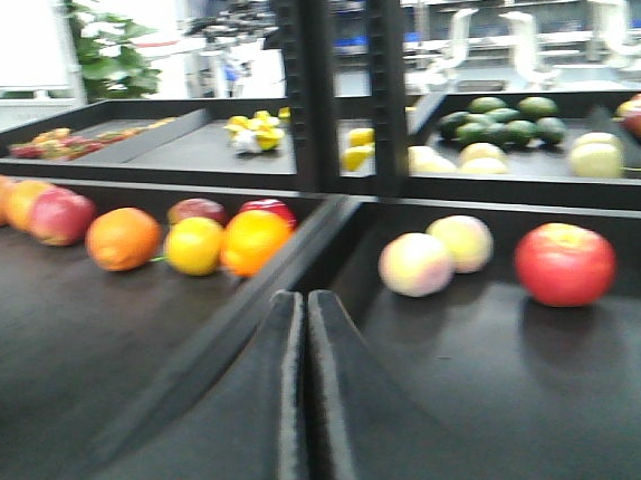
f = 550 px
Width of the orange located at column 123, row 237 greater than 5 centimetres? Yes or no? Answer: yes
How far away from the viewer does the round red apple located at column 198, row 207 sit? Answer: Depth: 86.6 centimetres.
